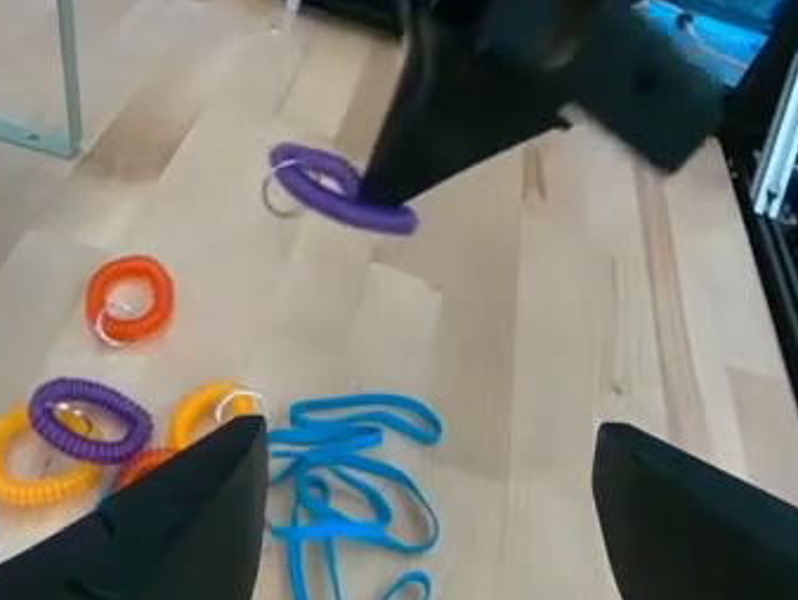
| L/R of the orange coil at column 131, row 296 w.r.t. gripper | left |
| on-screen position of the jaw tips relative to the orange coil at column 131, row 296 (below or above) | below |
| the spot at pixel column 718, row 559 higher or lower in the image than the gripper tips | lower |
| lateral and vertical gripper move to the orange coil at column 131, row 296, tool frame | left by 4.7 inches, then down by 2.5 inches |
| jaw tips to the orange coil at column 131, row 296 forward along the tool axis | 10.1 inches |
